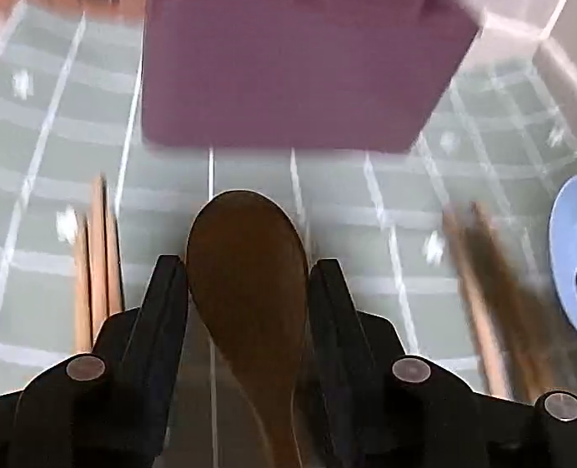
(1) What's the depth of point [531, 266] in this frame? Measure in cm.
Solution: Maybe 30.7 cm.
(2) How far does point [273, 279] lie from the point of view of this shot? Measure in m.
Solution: That's 0.142 m.
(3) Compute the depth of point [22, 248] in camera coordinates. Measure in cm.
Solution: 22.6 cm, roughly.
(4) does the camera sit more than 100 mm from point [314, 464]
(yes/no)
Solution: Yes
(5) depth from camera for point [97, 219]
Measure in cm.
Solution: About 24.4 cm from the camera.
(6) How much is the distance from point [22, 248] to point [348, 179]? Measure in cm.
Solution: That's roughly 19.3 cm.
